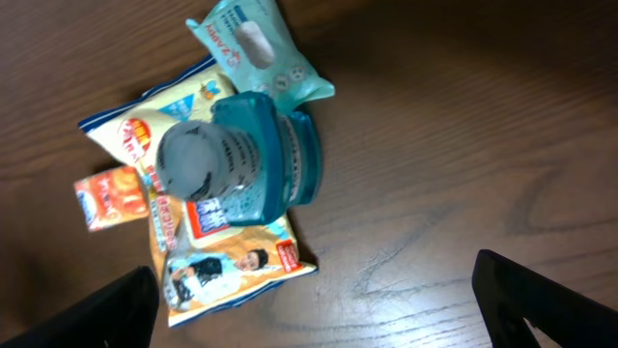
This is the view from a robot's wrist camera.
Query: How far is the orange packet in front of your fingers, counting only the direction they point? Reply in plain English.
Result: The axial distance from the jaws to the orange packet is 19.0 centimetres.
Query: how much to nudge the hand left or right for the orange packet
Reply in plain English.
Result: The side offset from the fingertips to the orange packet works out to 19.1 centimetres to the left.
